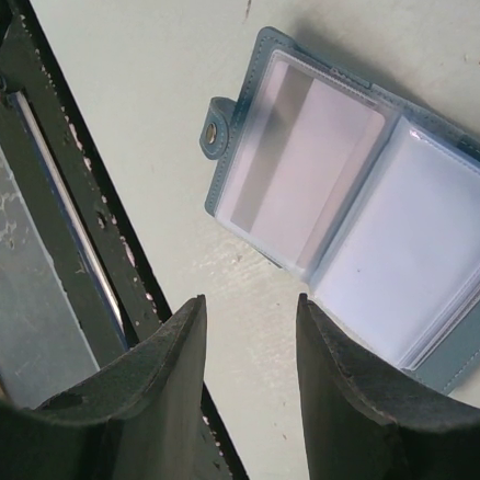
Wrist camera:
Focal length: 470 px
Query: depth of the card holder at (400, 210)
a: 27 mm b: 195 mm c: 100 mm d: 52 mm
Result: b
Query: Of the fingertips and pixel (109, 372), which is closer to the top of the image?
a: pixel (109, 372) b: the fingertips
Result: b
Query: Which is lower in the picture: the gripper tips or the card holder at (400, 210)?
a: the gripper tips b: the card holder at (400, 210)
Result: a
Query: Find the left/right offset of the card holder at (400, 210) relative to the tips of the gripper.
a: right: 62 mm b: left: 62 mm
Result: a
